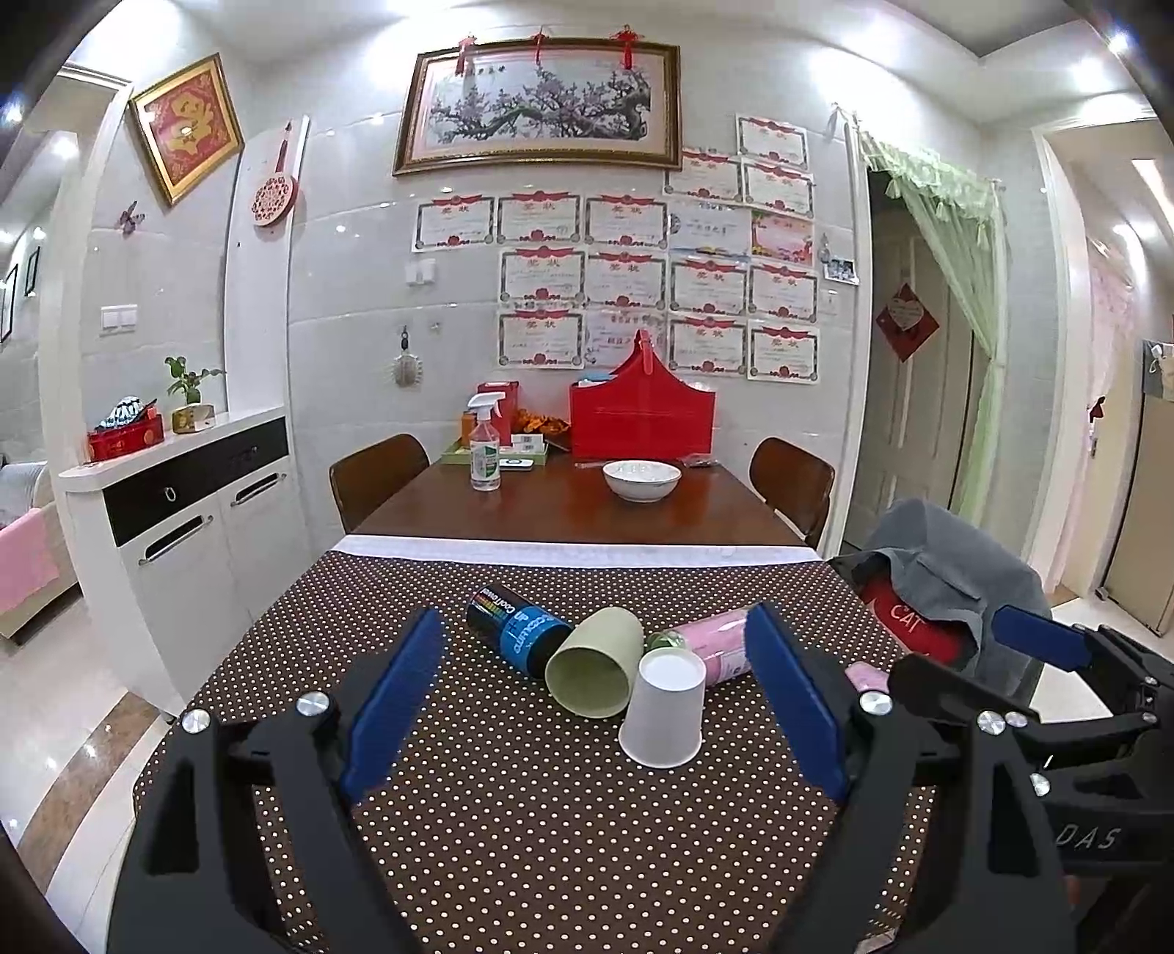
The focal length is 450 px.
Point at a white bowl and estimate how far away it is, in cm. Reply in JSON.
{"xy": [640, 479], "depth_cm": 99.4}
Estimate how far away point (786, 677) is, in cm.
9.0
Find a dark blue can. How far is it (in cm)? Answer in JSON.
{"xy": [514, 623], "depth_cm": 42.8}
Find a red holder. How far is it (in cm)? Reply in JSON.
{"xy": [640, 410], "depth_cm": 125.7}
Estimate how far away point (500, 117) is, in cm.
112.7
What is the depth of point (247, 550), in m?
1.171
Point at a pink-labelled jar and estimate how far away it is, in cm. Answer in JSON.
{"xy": [713, 638], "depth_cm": 40.3}
